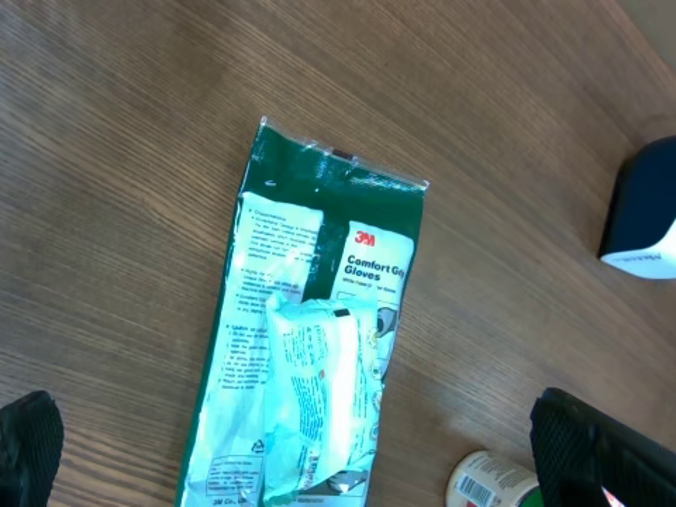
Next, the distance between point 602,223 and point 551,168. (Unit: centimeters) 8cm
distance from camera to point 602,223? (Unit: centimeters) 44cm
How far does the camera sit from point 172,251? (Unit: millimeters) 258mm
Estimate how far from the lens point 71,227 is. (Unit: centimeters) 23cm
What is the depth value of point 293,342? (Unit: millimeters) 250mm
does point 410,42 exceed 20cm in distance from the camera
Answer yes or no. yes
